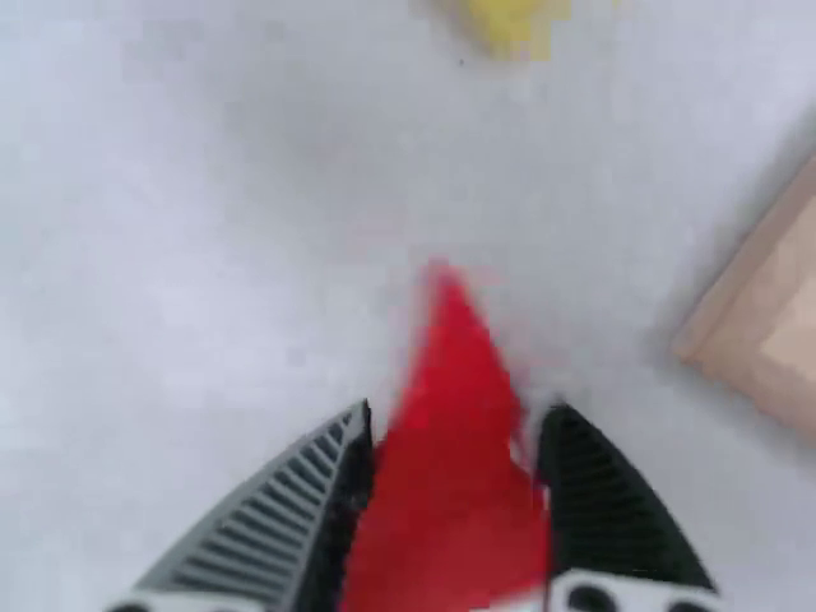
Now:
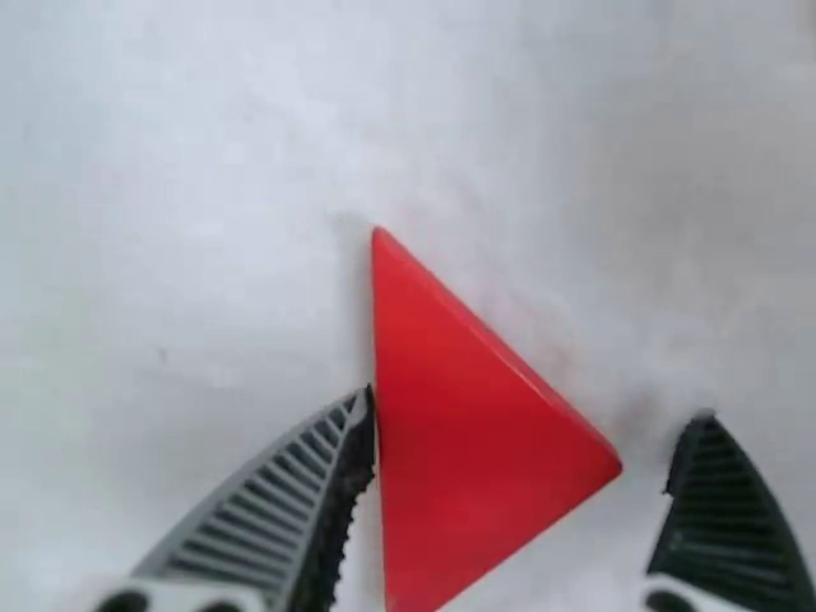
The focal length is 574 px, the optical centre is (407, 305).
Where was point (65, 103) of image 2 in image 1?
out of view
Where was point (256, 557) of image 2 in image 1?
on the gripper
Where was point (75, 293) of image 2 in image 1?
out of view
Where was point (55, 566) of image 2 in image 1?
out of view
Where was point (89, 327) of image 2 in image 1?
out of view
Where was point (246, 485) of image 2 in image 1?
on the gripper
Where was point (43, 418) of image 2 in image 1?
out of view
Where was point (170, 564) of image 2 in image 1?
on the gripper
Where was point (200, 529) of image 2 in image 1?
on the gripper
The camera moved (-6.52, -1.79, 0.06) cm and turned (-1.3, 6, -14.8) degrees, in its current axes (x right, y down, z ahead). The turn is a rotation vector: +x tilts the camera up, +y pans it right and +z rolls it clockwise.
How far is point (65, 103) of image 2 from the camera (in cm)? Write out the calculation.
Same point in image 1: out of view, so can't triangulate
Depth by eye ≈ 10.6 cm
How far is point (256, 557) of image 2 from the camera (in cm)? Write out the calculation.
Same point in image 1: it moves with the camera, so can't triangulate
Depth by eye ≈ 8.2 cm
